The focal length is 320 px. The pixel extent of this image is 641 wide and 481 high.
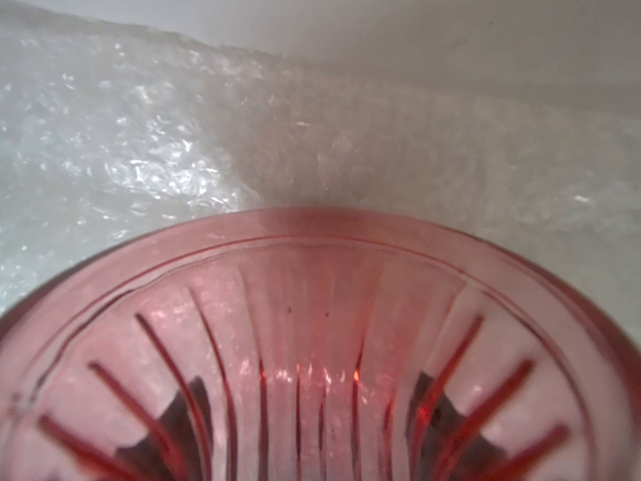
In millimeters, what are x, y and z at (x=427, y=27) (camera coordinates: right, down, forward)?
(30, -56, 90)

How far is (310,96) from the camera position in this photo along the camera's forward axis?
0.10m

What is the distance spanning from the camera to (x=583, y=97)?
95 mm

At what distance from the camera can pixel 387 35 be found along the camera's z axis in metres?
0.09

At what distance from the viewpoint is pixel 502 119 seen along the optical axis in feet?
0.32

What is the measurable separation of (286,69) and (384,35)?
0.03 meters

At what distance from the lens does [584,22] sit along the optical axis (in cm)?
8.9

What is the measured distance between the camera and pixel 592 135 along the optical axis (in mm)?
98

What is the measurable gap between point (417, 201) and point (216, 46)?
0.08 metres

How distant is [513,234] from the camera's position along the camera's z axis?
10.8 cm

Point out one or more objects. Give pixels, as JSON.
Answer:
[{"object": "vase", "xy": [309, 284]}]

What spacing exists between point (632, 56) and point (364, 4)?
75 millimetres

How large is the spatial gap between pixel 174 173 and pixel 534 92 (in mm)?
111

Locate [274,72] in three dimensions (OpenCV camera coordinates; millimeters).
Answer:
(-14, -47, 93)

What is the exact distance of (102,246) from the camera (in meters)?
0.11
